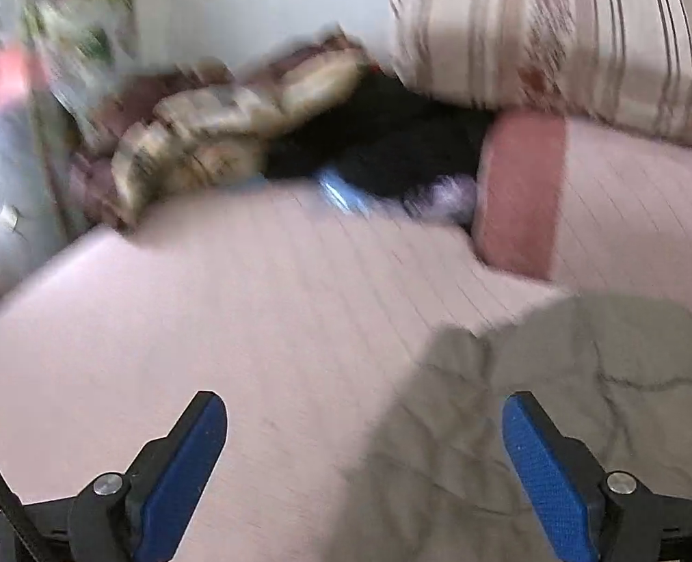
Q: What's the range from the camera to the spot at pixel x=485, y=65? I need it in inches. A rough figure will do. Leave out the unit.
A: 20
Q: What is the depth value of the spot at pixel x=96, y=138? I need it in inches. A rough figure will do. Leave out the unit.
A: 27
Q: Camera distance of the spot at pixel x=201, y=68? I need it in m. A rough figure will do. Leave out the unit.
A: 0.80
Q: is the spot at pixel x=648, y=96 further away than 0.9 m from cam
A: nope
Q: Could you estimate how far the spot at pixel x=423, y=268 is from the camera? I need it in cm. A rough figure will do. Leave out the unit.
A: 50
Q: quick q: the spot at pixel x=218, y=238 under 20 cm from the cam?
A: nope
